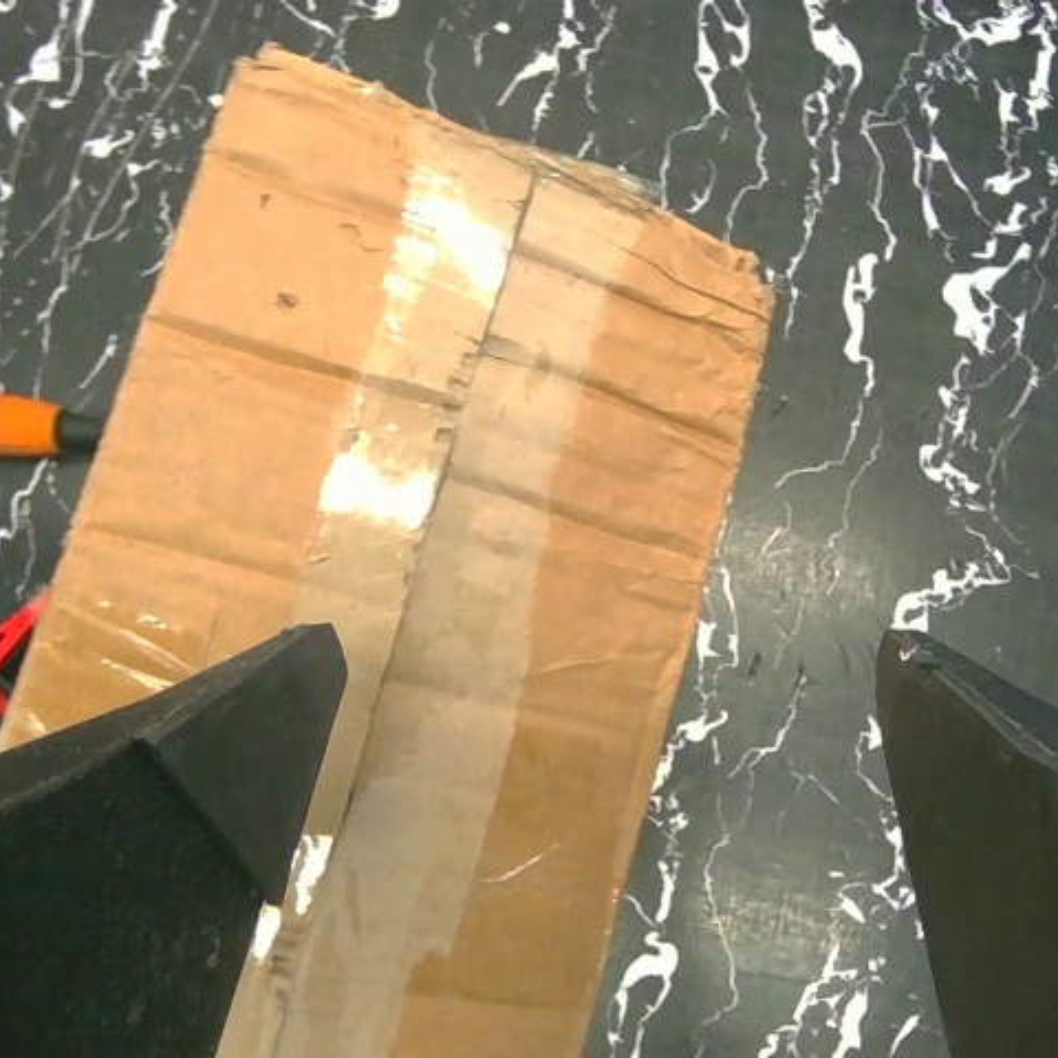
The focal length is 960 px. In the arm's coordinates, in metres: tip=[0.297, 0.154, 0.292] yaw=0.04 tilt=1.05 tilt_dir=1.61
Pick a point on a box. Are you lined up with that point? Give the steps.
Box: pixel (417, 461)
Where the gripper would land, going straight down: (608, 670)
Gap right in the picture ≈ -0.040 m
Gap up in the picture ≈ 0.043 m
Picture right, in the arm's axes = (cos(yaw), sin(yaw)) = (cos(0.04), sin(0.04)) = (0.999, 0.040)
Picture up, in the arm's axes = (-sin(yaw), cos(yaw)) = (-0.040, 0.999)
Move = gap right × picture right + gap up × picture up = -0.040 × (0.999, 0.040) + 0.043 × (-0.040, 0.999) = (-0.042, 0.041) m
Target = tip + move = (0.297, 0.154) + (-0.042, 0.041) = (0.255, 0.195) m
Length of the move = √((-0.042)² + 0.041²) = 0.059 m
Lined up (within 0.02 m)? 0.059 ≥ 0.02, so no
